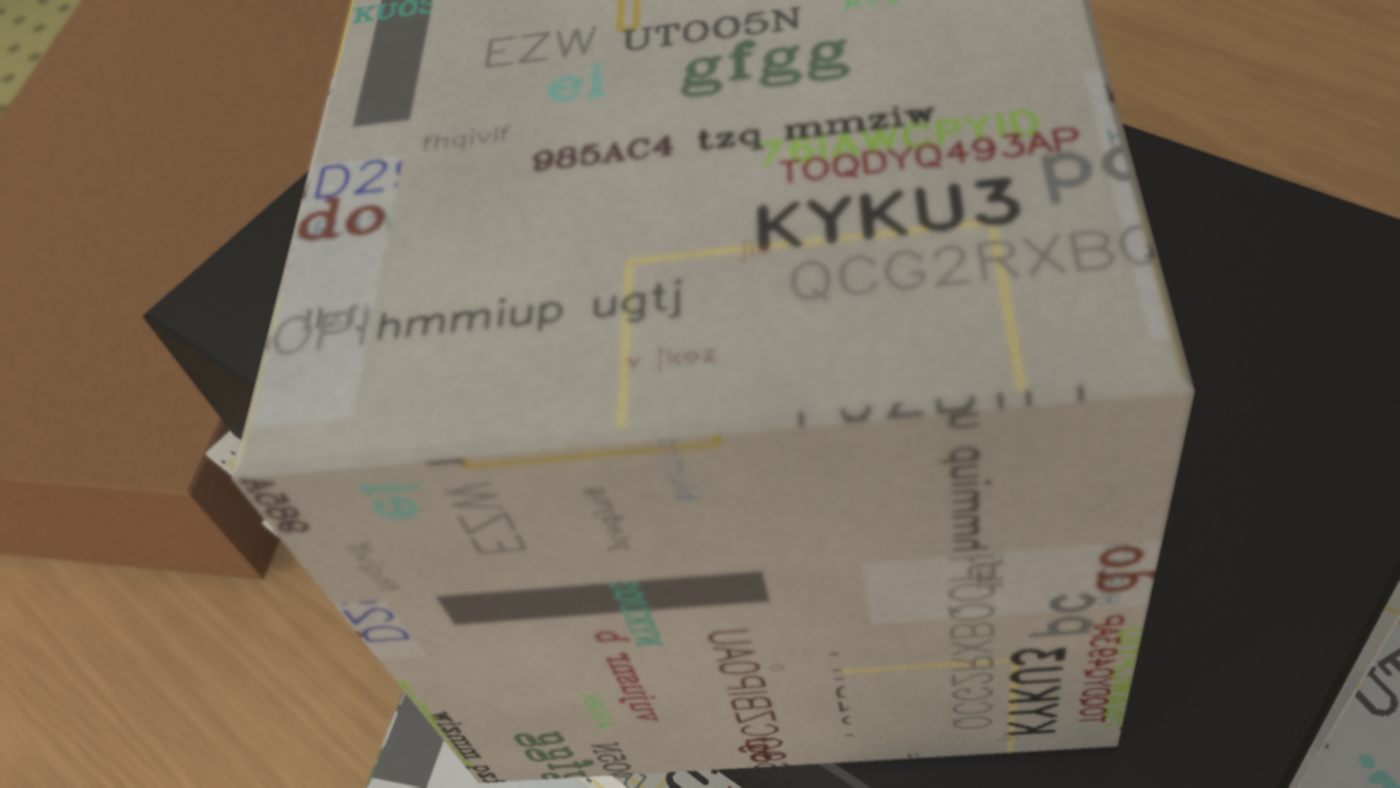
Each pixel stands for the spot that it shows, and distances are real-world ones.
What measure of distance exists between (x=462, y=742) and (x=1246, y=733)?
0.087 metres

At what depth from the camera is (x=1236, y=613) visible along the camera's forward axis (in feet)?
0.515

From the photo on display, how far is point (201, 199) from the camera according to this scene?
355 mm

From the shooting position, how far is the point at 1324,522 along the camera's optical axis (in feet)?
0.531

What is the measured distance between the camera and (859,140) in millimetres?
116

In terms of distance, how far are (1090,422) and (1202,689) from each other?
67mm

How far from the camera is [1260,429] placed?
0.560ft

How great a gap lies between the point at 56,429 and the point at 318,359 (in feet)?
0.772

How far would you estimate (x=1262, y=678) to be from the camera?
152 mm

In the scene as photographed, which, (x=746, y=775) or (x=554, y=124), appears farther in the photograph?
(x=746, y=775)

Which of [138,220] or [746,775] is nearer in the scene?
[746,775]

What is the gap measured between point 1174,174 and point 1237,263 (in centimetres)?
1.9

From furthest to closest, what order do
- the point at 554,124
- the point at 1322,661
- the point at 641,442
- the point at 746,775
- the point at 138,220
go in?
the point at 138,220
the point at 746,775
the point at 1322,661
the point at 554,124
the point at 641,442

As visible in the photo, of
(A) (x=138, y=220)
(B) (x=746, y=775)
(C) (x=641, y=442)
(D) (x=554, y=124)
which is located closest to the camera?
(C) (x=641, y=442)

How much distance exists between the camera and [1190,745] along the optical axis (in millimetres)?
149

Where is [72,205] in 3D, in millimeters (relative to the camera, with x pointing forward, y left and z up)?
(362, 169, 51)

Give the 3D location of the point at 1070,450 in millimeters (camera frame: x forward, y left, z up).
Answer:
(103, -28, -4)

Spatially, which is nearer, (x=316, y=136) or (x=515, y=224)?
(x=515, y=224)

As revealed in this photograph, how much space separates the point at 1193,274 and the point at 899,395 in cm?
10.4

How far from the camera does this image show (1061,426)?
0.100 metres

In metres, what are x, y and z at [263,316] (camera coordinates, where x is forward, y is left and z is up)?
(0.212, 0.069, 0.012)

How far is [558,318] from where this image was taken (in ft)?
0.359

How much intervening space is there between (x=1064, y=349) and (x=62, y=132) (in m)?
0.358
